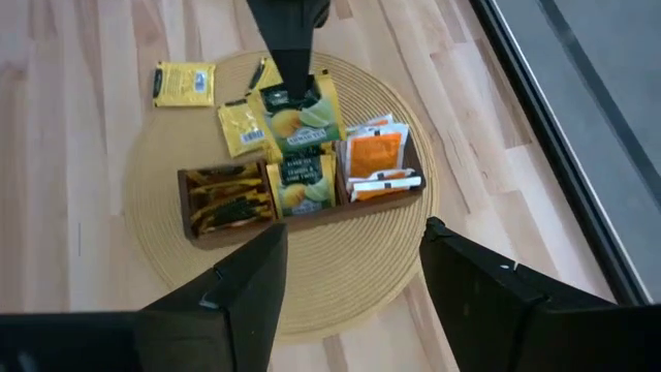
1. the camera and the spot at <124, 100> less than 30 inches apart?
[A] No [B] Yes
B
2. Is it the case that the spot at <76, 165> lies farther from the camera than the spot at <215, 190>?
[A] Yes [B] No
A
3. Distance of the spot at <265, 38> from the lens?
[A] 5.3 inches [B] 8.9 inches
B
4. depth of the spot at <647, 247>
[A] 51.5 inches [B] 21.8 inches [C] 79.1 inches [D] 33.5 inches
A
